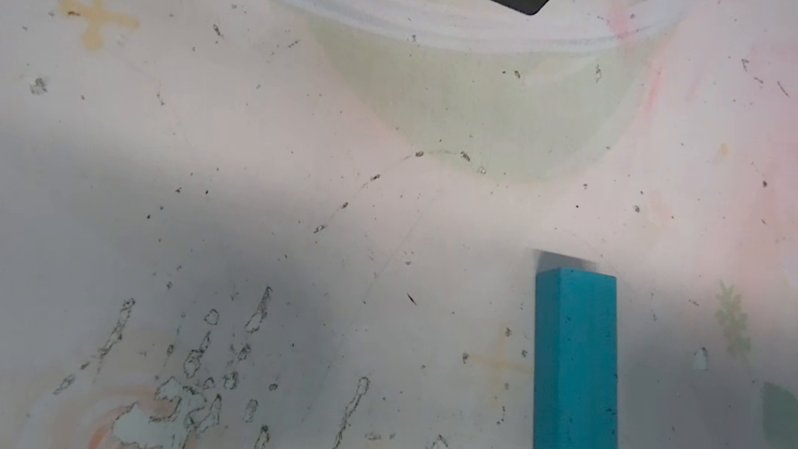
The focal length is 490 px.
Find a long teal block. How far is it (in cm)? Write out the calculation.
Position in the image: (575, 306)
Edge pixels: (534, 393), (616, 393)
Apparent size = 616 − 534 = 82 px
Actual size ≈ 3.1 cm
Depth = focal length × actual size ÷ apparent size = 490 × 3.1 ÷ 82 = 18.5 cm
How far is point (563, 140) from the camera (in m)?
0.217
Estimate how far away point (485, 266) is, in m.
0.198
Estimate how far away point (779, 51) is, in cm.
27.2
